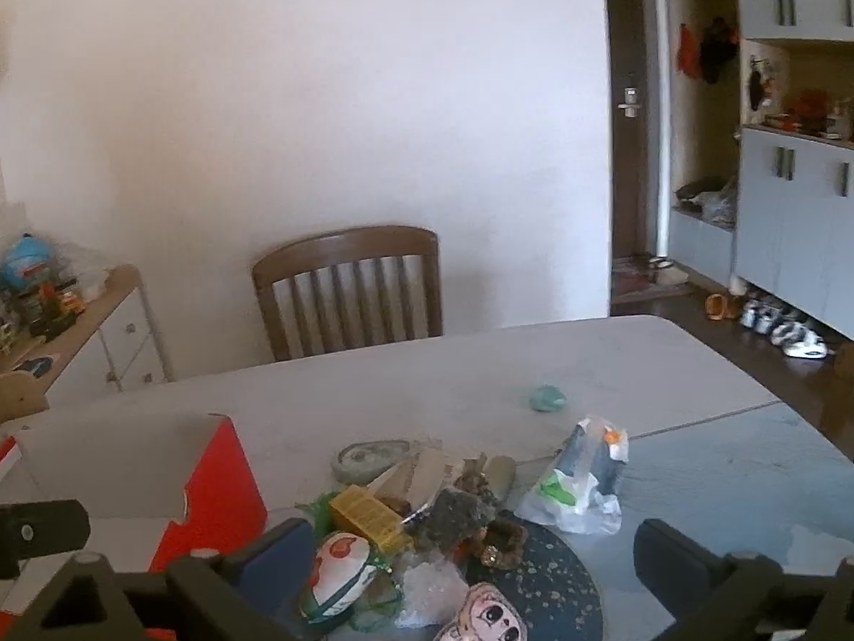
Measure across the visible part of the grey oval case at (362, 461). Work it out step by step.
Real size ≈ 6.3 cm
Edge pixels: (335, 479), (398, 439)
Apparent size = √((398 - 335)² + (479 - 439)²) = 75 px
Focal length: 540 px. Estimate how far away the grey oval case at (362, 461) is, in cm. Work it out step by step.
Depth = focal length · real size / apparent size = 540 · 6.3 / 75 = 45.4 cm
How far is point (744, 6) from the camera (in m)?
1.59
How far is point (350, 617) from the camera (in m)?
0.32
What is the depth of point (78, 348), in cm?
71.0
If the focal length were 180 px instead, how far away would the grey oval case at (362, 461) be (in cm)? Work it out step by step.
Depth = focal length · real size / apparent size = 180 · 6.3 / 75 = 15.1 cm
